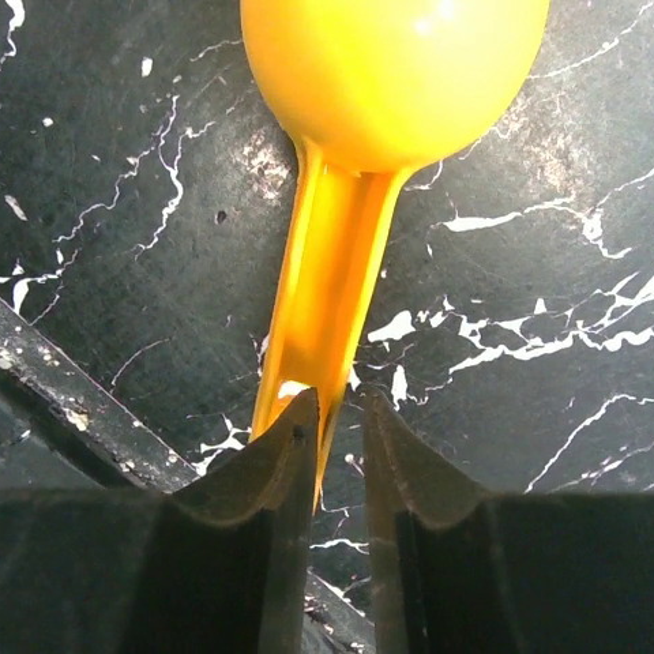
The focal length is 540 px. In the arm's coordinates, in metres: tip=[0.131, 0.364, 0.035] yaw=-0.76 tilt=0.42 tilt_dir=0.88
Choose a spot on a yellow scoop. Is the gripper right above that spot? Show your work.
Yellow scoop: at (379, 87)
Spot straight below the gripper: (340, 403)
Offset right in the picture ≈ 0.008 m
Offset up in the picture ≈ 0.080 m
Picture right, in the arm's axes = (cos(yaw), sin(yaw)) = (cos(-0.76), sin(-0.76)) = (0.725, -0.689)
Picture up, in the arm's axes = (-sin(yaw), cos(yaw)) = (0.689, 0.725)
Move = offset right * picture right + offset up * picture up = 0.008 * (0.725, -0.689) + 0.080 * (0.689, 0.725) = (0.061, 0.052) m
New position = tip + move = (0.131, 0.364) + (0.061, 0.052) = (0.192, 0.416) m
Length of the move = sqrt(0.061^2 + 0.052^2) = 0.080 m
Lined up (within 0.02 m)? 0.080 >= 0.02, so no
